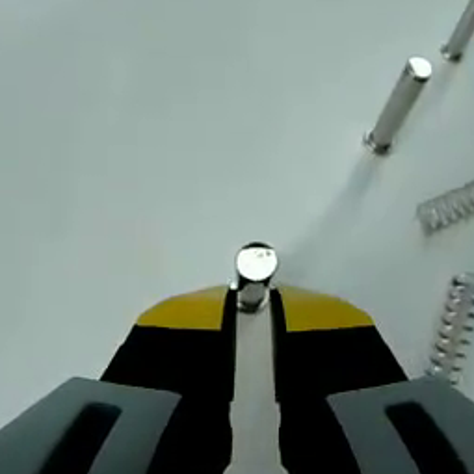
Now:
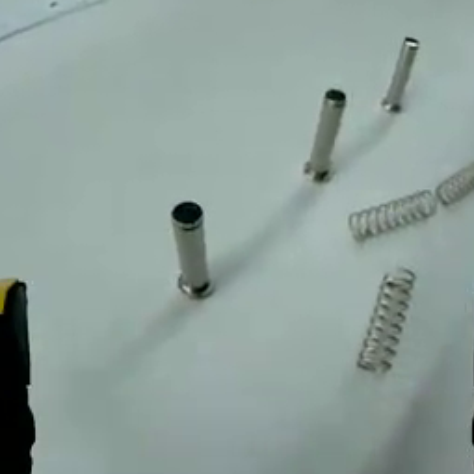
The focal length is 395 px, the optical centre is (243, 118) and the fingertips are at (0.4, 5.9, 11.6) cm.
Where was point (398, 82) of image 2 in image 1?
[463, 31]
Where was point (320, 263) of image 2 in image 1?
[388, 257]
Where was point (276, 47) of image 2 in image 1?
out of view
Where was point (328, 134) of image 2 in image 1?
[399, 110]
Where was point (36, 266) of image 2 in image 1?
[73, 254]
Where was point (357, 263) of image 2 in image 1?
[425, 257]
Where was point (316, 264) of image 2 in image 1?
[384, 259]
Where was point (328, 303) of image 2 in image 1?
[398, 306]
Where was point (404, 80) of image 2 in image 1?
[470, 30]
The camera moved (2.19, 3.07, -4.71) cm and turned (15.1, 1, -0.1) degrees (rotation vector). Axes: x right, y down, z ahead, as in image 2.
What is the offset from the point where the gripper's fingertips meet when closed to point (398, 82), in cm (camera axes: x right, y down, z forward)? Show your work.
Match in image 1: (463, 31)
Lens distortion: too large to triangulate
Estimated depth ≈ 27.2 cm
Right of the camera ≈ 11.3 cm
Down from the camera ≈ -2.6 cm
From the fingertips = (right, down, depth) − fingertips = (11.3, -2.6, 27.2) − (0.4, 5.9, 11.6) = (10.9, -8.5, 15.6) cm
Between the fingers? no
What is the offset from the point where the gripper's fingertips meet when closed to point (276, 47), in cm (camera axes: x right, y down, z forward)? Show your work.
Match in image 1: out of view, so can't triangulate
Estimated depth ≈ 35.3 cm
Right of the camera ≈ 3.0 cm
Down from the camera ≈ -6.5 cm
From the fingertips = (right, down, depth) − fingertips = (3.0, -6.5, 35.3) − (0.4, 5.9, 11.6) = (2.6, -12.4, 23.7) cm
Between the fingers? no
